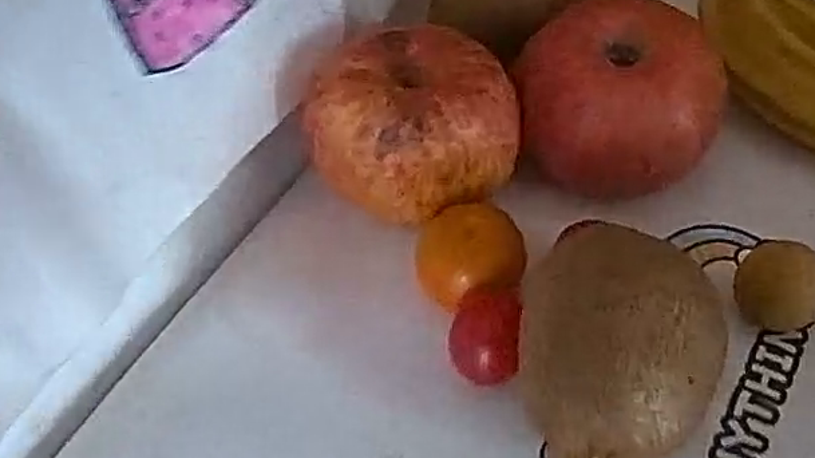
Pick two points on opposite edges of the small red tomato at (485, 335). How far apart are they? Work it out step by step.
Real size ≈ 2.8 cm
Opposite edges: (485, 289), (485, 386)
Size in pixels = 386 - 289 = 97 px
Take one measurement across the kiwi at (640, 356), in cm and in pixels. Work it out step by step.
Real size ≈ 5.5 cm
Opposite edges: (521, 355), (726, 358)
Size in pixels = sqrt((726 - 521)^2 + (358 - 355)^2) = 205 px
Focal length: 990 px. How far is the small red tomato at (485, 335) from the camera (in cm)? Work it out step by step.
Depth = focal length * real size / size in pixels = 990 * 2.8 / 97 = 28.6 cm
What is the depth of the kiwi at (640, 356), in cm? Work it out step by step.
Depth = focal length * real size / size in pixels = 990 * 5.5 / 205 = 26.6 cm
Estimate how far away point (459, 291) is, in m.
0.29
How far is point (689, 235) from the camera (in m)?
0.32
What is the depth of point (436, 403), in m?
0.29
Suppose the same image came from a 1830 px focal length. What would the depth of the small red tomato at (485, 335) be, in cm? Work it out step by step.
Depth = focal length * real size / size in pixels = 1830 * 2.8 / 97 = 52.8 cm
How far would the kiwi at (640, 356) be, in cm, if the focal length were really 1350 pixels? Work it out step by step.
Depth = focal length * real size / size in pixels = 1350 * 5.5 / 205 = 36.2 cm
